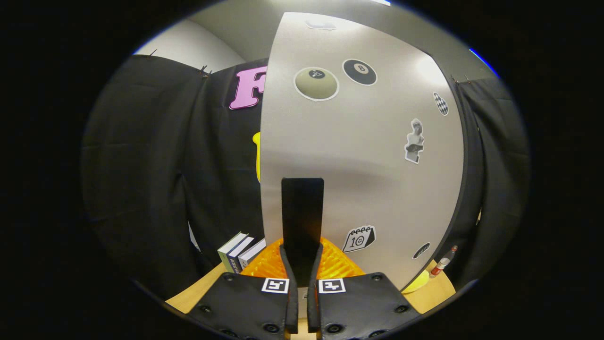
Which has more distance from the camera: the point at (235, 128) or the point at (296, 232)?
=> the point at (235, 128)
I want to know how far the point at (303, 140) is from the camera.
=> 13.7cm
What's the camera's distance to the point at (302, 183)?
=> 11.7cm
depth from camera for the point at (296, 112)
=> 13.1cm
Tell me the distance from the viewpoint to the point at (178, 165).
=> 67.7cm
